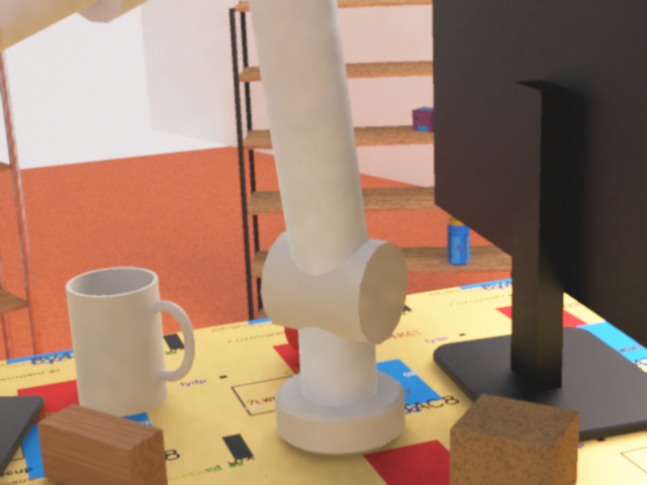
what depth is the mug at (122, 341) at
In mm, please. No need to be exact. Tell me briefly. The depth is 969 millimeters.
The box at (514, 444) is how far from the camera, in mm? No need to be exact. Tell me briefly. The camera is 786 millimeters from the box at (514, 444).
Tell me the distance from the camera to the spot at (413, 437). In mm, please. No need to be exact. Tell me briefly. That's 928 millimeters.
